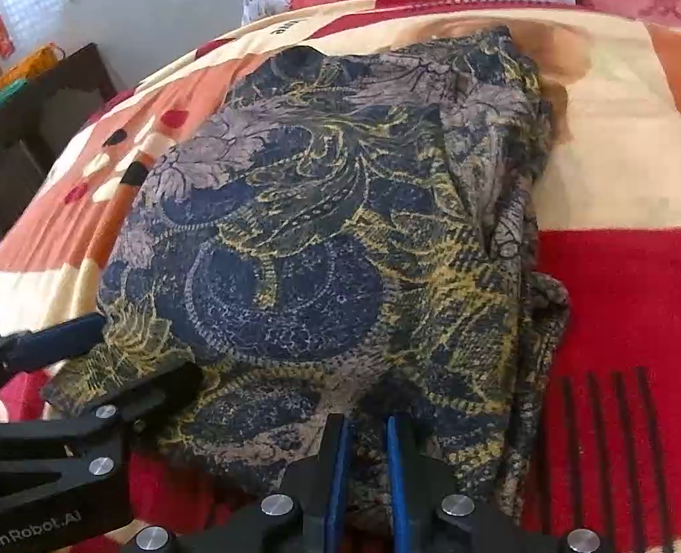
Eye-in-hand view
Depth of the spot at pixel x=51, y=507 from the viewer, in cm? Approximately 7.4 cm.
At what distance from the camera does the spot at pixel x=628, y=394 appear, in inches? About 4.2 in.
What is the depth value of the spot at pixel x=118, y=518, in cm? Estimated at 8.9 cm.
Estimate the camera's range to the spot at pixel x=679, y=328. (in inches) Somewhere near 4.4 in.
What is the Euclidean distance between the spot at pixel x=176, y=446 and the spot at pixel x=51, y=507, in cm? ~5.7 cm
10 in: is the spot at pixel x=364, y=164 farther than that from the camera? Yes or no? no
